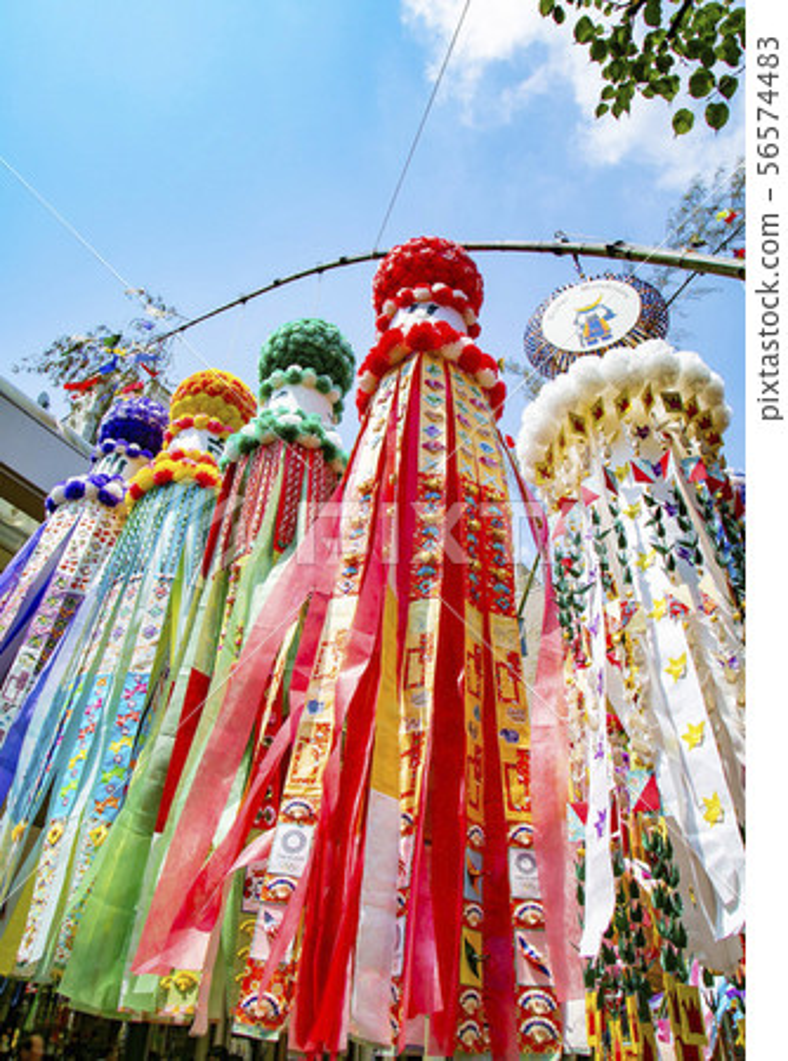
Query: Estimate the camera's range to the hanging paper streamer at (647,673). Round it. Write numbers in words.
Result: twelve feet
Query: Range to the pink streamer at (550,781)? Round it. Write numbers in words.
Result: twelve feet
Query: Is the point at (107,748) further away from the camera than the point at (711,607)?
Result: yes
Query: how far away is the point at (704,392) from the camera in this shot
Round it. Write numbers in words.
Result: fourteen feet
